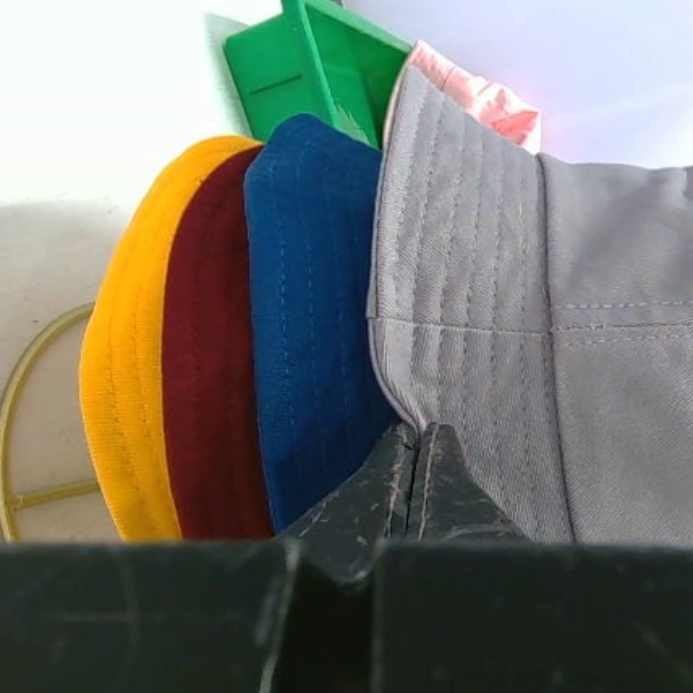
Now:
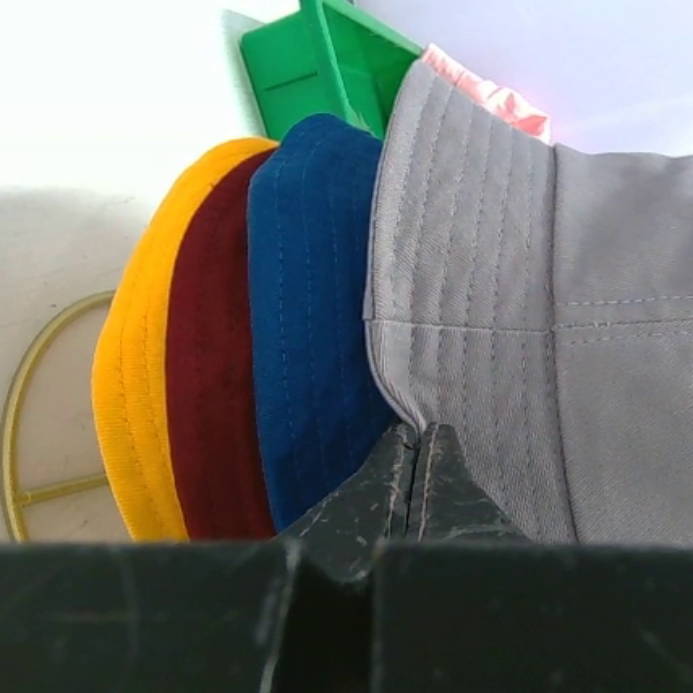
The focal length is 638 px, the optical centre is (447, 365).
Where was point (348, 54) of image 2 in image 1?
[337, 53]
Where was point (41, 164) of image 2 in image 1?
[20, 178]
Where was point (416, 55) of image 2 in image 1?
[405, 53]
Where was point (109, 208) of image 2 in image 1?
[91, 219]
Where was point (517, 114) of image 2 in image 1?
[508, 110]
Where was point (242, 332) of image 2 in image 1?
moved
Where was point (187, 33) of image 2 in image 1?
[168, 38]
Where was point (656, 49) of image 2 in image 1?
[647, 41]
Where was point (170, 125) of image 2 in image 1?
[153, 133]
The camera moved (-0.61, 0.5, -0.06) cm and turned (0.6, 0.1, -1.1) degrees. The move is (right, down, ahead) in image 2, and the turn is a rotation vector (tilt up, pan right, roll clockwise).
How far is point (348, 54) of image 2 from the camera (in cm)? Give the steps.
Match in image 1: (337, 53)
Lens distortion: small
Without the rotation = (337, 53) rotated by (-0.6, -0.1, 1.1) degrees = (342, 59)
Disparity in x = 342 - 348 = -6 px, too small to triangulate
Estimated depth: about 57.5 cm
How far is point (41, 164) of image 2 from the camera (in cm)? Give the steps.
Match in image 1: (20, 178)
Lens distortion: too large to triangulate
Estimated depth: about 23.4 cm
